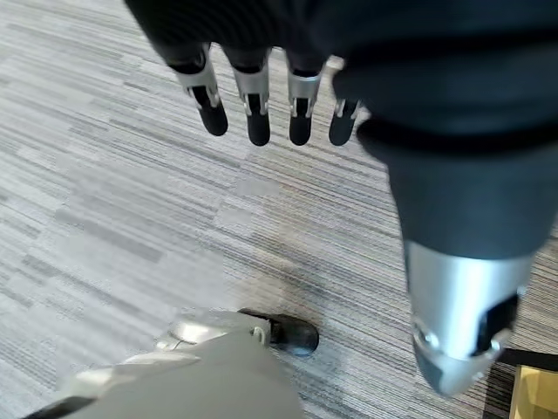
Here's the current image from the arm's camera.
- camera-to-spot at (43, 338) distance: 59.8 cm
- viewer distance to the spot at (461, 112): 6.1 cm
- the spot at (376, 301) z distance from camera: 55.5 cm
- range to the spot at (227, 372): 19.8 cm
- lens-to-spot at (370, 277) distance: 57.0 cm
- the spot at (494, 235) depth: 7.4 cm
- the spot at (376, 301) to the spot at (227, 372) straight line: 42.8 cm
